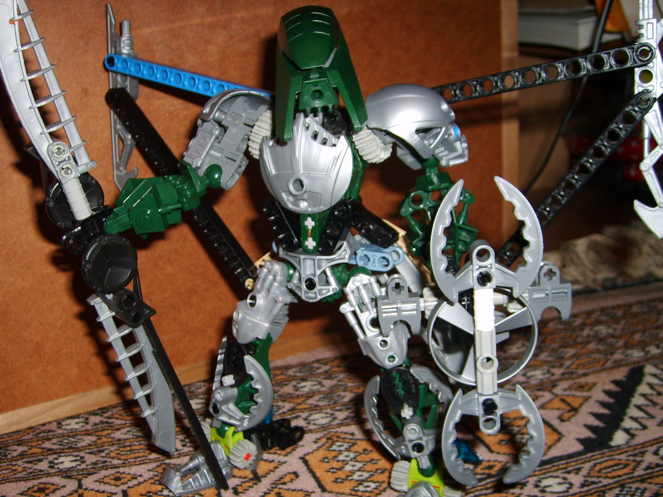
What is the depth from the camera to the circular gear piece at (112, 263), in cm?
30.5
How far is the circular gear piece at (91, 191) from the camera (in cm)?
30.7
